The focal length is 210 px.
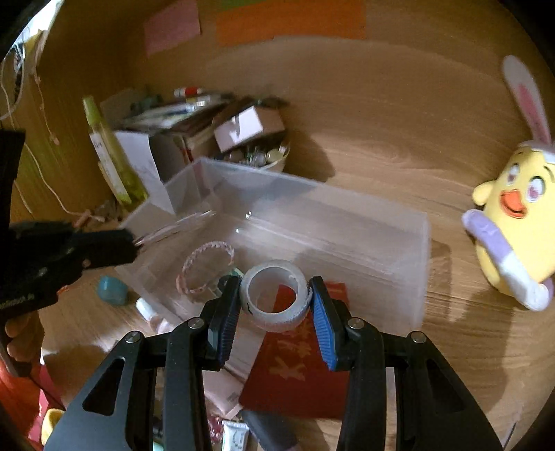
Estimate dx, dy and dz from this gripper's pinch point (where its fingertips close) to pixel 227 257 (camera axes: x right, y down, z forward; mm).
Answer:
(-51, -8, 98)

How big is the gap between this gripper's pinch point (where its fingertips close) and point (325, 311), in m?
0.049

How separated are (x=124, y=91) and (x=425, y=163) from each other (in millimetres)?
576

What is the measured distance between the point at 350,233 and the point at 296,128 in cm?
17.8

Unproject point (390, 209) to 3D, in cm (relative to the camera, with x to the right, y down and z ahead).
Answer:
(9.9, -1.8, 16.2)

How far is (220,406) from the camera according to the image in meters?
0.126

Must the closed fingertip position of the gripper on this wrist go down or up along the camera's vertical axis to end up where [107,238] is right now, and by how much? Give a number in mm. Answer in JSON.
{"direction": "up", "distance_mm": 31}

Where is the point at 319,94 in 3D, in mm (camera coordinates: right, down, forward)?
(61, -179, 237)

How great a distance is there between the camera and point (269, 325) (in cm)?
9.8

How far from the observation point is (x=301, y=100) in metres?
0.253

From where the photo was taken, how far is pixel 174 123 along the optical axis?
21.3 centimetres

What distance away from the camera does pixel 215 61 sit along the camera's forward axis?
0.812ft

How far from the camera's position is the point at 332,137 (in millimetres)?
275

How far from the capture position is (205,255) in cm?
22.5

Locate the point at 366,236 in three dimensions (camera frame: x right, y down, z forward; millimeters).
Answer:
(92, 6, 200)

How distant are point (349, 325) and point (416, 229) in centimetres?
13.1

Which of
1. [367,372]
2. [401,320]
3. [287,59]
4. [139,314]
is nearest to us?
[367,372]

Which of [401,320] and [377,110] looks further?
[377,110]

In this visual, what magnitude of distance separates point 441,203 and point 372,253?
0.553 feet

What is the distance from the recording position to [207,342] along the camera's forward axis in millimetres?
70

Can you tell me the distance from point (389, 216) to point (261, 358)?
0.150 meters

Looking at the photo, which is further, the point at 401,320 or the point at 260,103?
the point at 260,103

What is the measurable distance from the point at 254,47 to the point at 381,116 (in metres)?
0.196

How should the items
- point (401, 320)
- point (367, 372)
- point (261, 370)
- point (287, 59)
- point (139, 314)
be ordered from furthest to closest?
point (287, 59)
point (139, 314)
point (401, 320)
point (261, 370)
point (367, 372)

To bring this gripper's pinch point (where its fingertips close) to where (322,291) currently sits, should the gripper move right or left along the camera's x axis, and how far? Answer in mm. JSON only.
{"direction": "right", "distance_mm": 23}

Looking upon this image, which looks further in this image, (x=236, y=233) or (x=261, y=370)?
(x=236, y=233)

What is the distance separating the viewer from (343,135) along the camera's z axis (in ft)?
0.870
